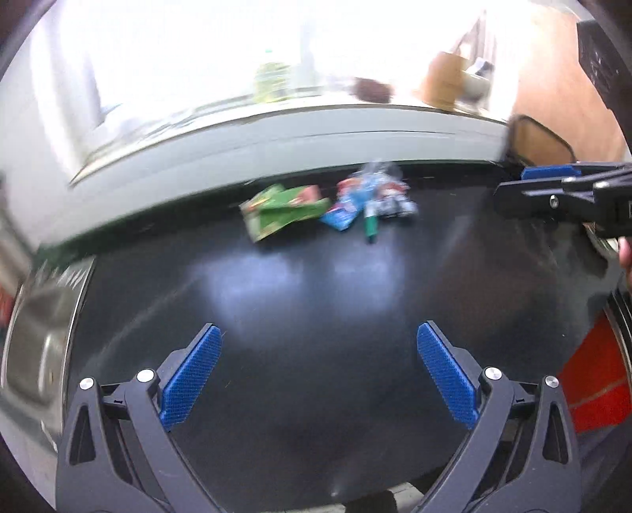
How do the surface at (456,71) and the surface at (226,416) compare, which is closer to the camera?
Looks like the surface at (226,416).
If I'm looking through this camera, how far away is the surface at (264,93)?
Its depth is about 35.6 centimeters.
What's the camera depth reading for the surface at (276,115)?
Maybe 36.8 centimeters.
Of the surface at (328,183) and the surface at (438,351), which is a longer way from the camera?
Farther: the surface at (328,183)
